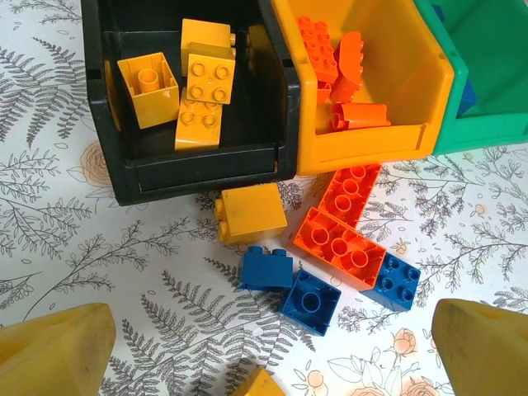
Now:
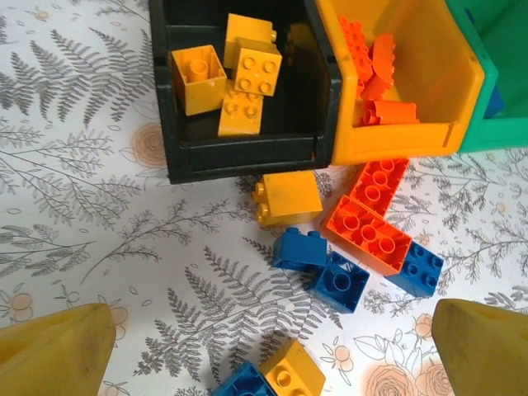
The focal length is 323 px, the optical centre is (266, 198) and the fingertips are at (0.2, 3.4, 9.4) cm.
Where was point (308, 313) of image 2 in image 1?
[278, 336]
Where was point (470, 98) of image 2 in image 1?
[441, 97]
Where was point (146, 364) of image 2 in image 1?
out of view
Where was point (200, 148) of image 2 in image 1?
[148, 166]
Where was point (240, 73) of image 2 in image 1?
[190, 81]
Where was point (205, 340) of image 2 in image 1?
[164, 374]
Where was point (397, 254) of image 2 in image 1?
[370, 268]
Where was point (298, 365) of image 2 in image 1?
out of view
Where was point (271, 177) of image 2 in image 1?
[231, 193]
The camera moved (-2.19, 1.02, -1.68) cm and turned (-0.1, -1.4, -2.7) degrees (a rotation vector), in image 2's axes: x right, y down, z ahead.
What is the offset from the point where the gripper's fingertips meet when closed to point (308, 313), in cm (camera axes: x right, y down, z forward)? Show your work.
Match in image 1: (278, 336)
Lens distortion: small
Corrected for the turn = (278, 336) rotated by (0.1, 1.4, 2.7) degrees = (279, 336)
Disparity in x = 279 - 308 = -29 px
Pixels from centre = 279 - 266 = 13 px
Depth = (focal length * move right - pixels from centre * move ahead) / disparity = (323 * (-2.19) - 13 * (-1.68)) / (-29) = (-707.37 - (-21.84)) / (-29) = -685.53 / (-29) = 23.6 cm
Right of the camera = (x - centre x) * depth / focal length = (308 - 266) * 23.6 / 323 = 3.1 cm
Down from the camera = (y - centre y) * depth / focal length = (313 - 198) * 23.6 / 323 = 8.4 cm
From the fingertips = (right, down, depth) - fingertips = (3.1, 8.4, 23.6) - (0.2, 3.4, 9.4) = (2.9, 5.0, 14.2) cm
If I closed now, would that point be between the fingertips? no
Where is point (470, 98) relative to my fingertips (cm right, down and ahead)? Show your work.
Match in image 1: (441, 97)
Lens distortion: small, but the parallax is too slight for a reliable depth
Depth by eye: about 25.0 cm
Right of the camera: about 16.0 cm
Down from the camera: about -7.9 cm
From the fingertips = (right, down, depth) - fingertips = (16.0, -7.9, 25.0) - (0.2, 3.4, 9.4) = (15.8, -11.3, 15.6) cm
If I closed now, would that point be between the fingertips? no
